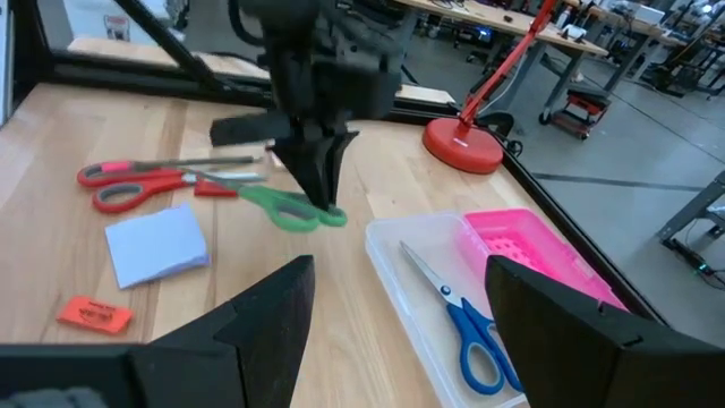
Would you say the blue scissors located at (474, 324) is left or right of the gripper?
Right, as far as I can tell.
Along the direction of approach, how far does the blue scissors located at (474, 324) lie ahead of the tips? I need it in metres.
The blue scissors located at (474, 324) are 0.203 m ahead.
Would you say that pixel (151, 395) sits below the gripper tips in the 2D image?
Yes.
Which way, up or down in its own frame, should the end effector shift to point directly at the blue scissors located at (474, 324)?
To aim directly at the blue scissors located at (474, 324), the end effector must shift, in its own frame, down.
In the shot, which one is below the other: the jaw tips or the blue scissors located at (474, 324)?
In the shot, the blue scissors located at (474, 324) is below the jaw tips.
